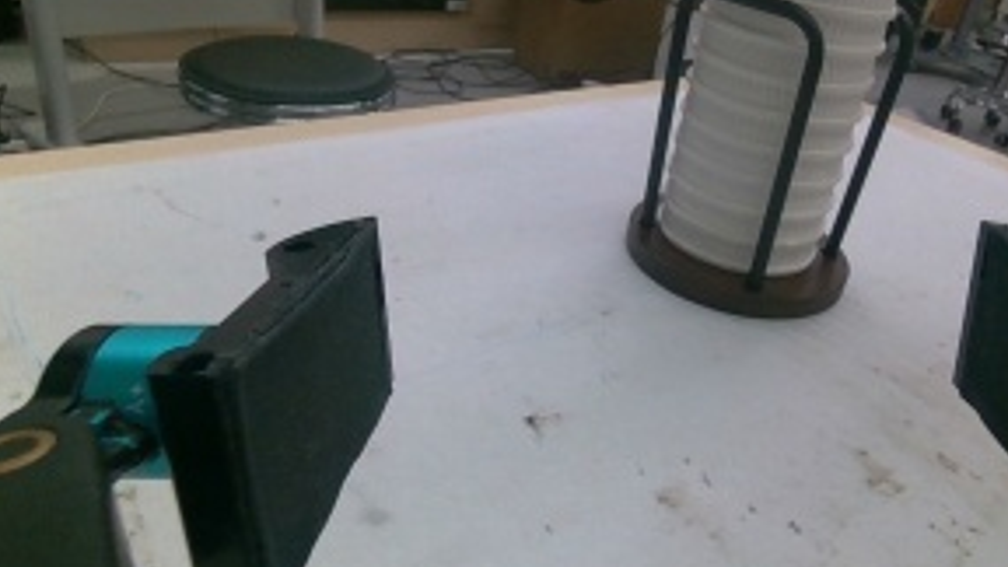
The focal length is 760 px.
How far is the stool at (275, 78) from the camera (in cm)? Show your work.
Actual size ≈ 30.3 cm
Endpoints: (180, 78), (393, 78)
Size in the image = 393 − 180 = 213 px
Depth = focal length × actual size / size in the image = 760 × 30.3 / 213 = 108.1 cm
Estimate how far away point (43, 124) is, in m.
1.683
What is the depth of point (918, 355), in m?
0.327
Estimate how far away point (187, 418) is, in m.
0.060
